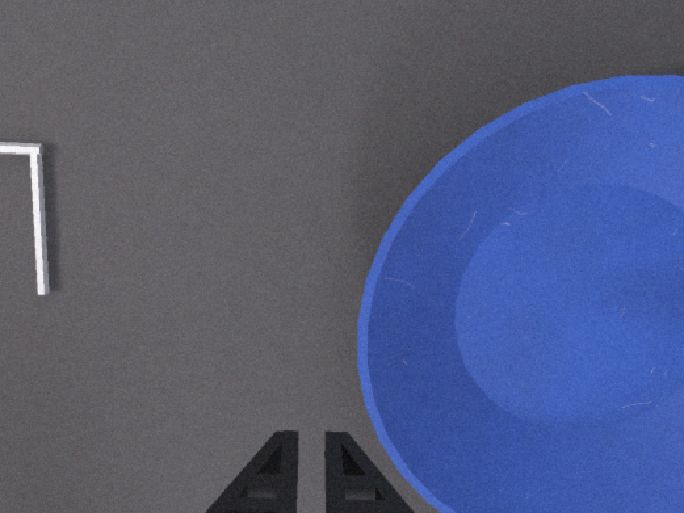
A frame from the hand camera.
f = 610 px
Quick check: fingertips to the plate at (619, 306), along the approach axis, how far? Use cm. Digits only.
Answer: 7.4
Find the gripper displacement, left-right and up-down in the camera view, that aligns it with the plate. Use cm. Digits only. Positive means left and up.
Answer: [-10.1, +0.0]
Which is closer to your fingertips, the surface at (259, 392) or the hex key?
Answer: surface at (259, 392)
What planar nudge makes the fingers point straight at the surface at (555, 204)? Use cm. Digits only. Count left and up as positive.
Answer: [-7.7, +3.5]
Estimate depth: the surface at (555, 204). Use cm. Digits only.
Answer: 19.2
